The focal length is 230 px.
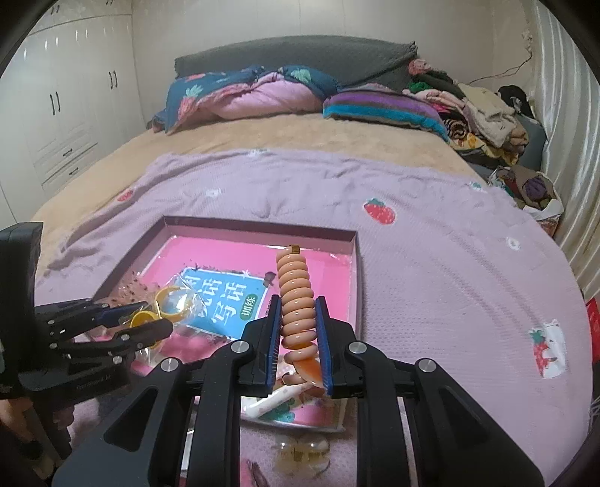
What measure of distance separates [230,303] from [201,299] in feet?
0.123

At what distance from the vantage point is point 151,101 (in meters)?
1.884

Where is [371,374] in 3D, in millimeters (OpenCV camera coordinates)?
(23, 40, 61)

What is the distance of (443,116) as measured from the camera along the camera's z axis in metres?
1.047

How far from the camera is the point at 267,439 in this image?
5.48 inches

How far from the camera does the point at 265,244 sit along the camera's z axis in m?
0.318

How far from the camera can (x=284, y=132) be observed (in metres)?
0.791

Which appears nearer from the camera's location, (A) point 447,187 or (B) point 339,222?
(B) point 339,222

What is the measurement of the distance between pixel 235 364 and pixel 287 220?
29.8 centimetres

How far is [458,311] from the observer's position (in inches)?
8.42

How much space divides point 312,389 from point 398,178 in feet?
1.484

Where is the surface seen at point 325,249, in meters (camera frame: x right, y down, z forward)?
(0.036, 0.004, 0.304)

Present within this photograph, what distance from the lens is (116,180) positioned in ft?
2.023

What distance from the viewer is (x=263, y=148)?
59.3 centimetres

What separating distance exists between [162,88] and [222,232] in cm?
266.0

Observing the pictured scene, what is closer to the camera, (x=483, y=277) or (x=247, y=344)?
(x=247, y=344)

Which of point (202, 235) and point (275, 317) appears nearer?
point (275, 317)

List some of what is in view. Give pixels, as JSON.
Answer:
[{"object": "orange spiral hair tie", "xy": [296, 299]}]
